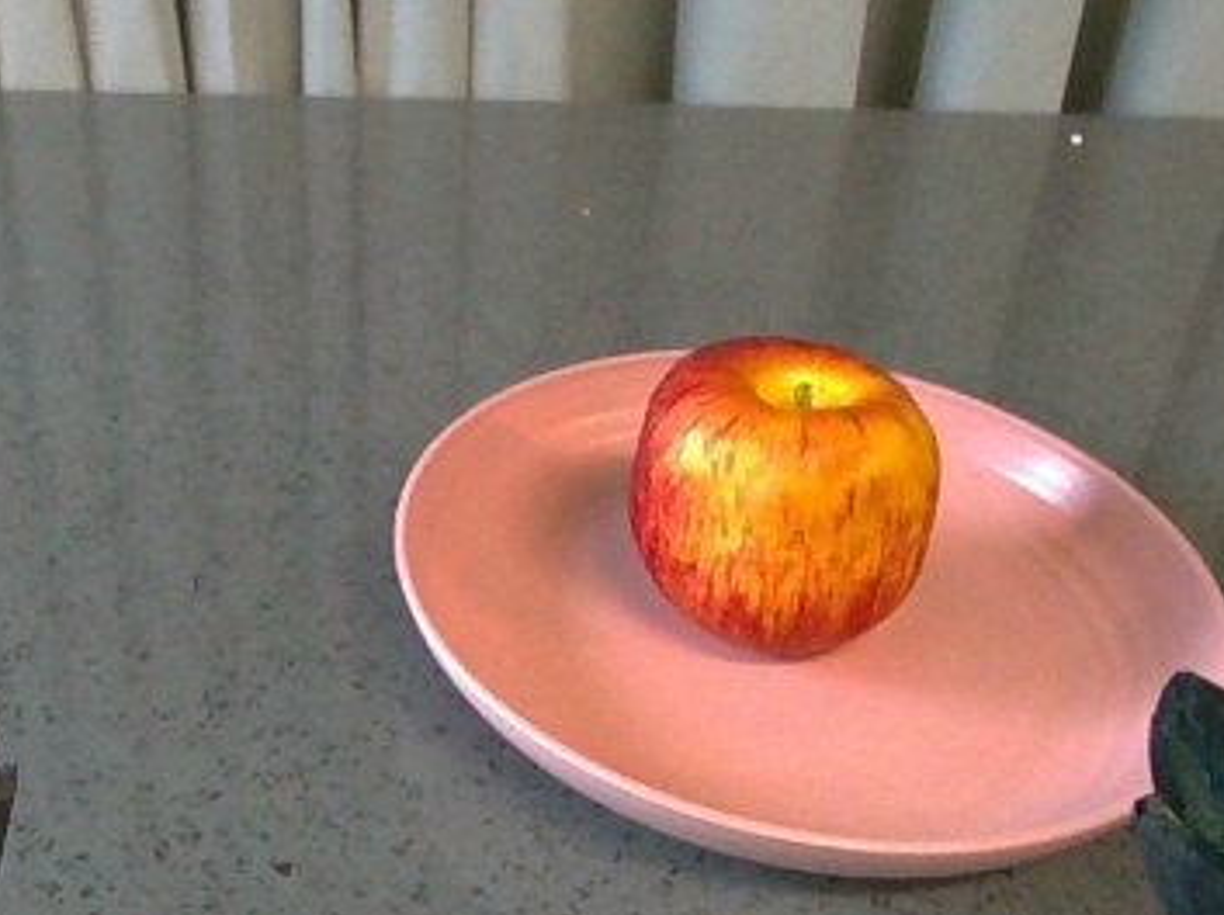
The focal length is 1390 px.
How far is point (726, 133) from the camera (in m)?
0.696
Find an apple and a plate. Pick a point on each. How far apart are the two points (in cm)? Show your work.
Apple: pixel (788, 455), depth ≈ 30.2 cm
Plate: pixel (965, 739), depth ≈ 31.1 cm
Gap in the image plane ≈ 7.8 cm
Depth gap = 31.1 − 30.2 = 0.9 cm
Straight-line distance = √(gap in the image plane² + depth gap²) = √(7.8² + 0.9²) = 7.9 cm
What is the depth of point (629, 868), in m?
0.282
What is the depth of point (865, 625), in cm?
32.0
